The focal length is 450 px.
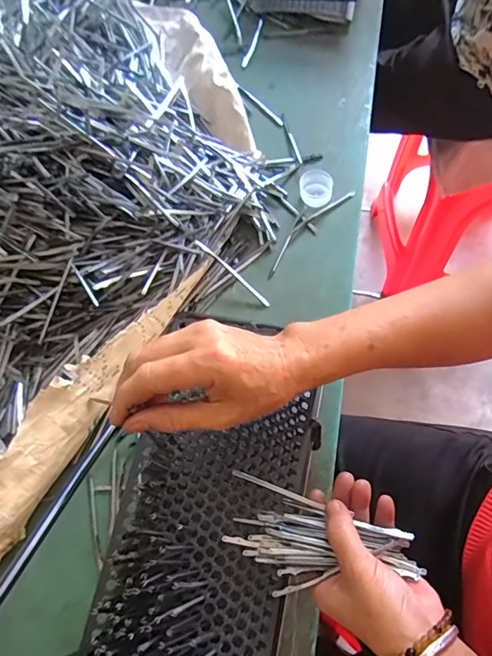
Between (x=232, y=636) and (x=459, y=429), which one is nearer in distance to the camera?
(x=232, y=636)

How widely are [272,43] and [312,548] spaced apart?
0.714 metres

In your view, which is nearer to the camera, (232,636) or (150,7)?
(232,636)

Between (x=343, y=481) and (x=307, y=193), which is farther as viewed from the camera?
(x=307, y=193)

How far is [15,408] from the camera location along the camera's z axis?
1.661 ft

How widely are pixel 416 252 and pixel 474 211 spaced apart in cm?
16.6

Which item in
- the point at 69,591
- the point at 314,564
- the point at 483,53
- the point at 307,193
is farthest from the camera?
the point at 483,53

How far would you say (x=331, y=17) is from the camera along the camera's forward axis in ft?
2.386

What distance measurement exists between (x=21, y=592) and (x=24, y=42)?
58.5cm

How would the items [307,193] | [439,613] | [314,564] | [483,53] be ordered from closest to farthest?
[439,613] → [314,564] → [307,193] → [483,53]

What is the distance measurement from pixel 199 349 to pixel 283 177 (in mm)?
389

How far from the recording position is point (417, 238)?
0.980 m

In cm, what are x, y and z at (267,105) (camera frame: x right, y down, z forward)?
(4.2, -29.2, 67.0)

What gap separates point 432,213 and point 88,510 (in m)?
0.798

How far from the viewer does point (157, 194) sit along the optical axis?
1.767 ft

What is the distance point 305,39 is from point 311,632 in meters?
0.780

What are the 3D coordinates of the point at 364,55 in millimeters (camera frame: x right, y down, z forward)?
(184, -385, 703)

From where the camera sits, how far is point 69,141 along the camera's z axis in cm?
53.1

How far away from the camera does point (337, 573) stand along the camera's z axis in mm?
293

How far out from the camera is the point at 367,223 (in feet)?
4.271

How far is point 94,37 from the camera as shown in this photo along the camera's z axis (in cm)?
72.4

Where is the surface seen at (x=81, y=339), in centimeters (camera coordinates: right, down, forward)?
(-16.7, 2.1, 52.2)

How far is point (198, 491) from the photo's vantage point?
14.42 inches
